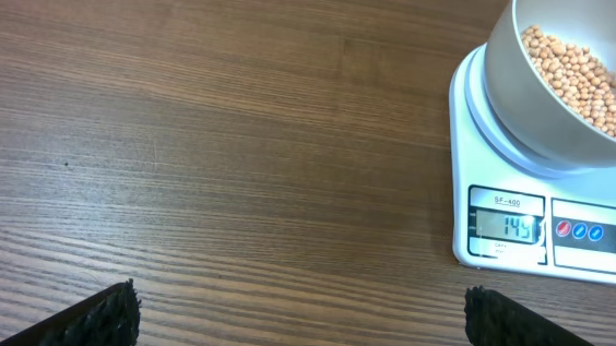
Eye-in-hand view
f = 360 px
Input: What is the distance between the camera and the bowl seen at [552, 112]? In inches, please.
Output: About 9in.
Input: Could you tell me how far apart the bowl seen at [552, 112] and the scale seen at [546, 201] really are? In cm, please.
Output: approx 9cm
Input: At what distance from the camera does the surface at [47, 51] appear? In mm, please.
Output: About 293mm.
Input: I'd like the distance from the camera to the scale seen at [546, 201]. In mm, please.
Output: Roughly 282mm from the viewpoint.
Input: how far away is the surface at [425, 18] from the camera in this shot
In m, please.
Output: About 0.37m.
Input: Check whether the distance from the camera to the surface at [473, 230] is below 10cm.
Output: No.
